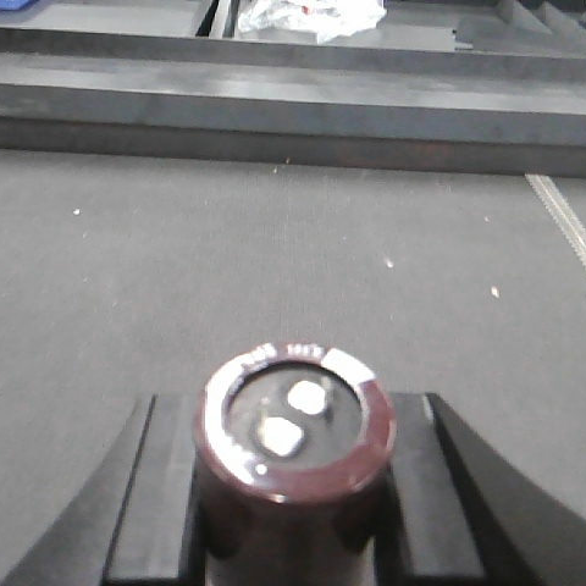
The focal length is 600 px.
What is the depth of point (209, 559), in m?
0.09
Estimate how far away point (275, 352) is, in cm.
10.4
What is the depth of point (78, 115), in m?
0.67
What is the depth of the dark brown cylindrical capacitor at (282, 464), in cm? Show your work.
Actual span ≈ 2.8 cm
Edge pixels: (197, 464), (387, 464)
Apparent span = 387 - 197 = 190 px
Depth = focal length · actual span / apparent span = 600 · 2.8 / 190 = 8.8 cm
